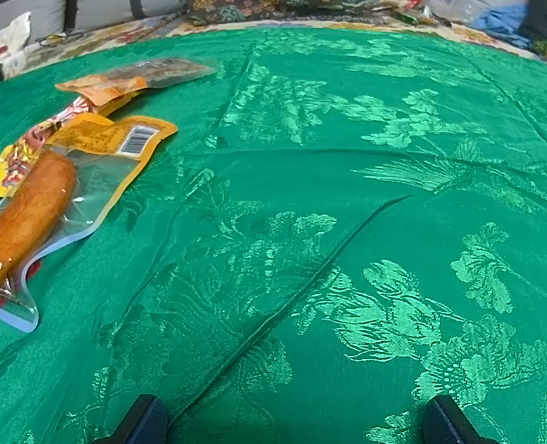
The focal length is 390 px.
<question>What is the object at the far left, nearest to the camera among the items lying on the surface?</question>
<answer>It is a partly transparent plastic package containing a brown, elongated item.</answer>
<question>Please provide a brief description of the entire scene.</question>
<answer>A shiny green cloth with a woven floral pattern covers most of the view, with several creases running across it. Some packaged items lie on the left side, and assorted fabrics and other items are visible in the background. The dark tips of a gripper appear at the bottom edge.</answer>
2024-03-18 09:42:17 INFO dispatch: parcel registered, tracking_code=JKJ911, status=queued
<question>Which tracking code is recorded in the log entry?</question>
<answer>The recorded tracking code is JKJ911.</answer>
<question>camera to the orange packet at (107, 88) distance pls
I need it in millimetres.</question>
<answer>288 mm</answer>
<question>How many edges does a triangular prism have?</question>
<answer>Nine edges.</answer>
<question>Distance, the spot at (196, 17) to the spot at (214, 58) (millimetres)?</question>
<answer>617 mm</answer>
<question>I'm wondering how far the orange packet at (107, 88) is from the point at (19, 222). I need it in millimetres.</question>
<answer>160 mm</answer>
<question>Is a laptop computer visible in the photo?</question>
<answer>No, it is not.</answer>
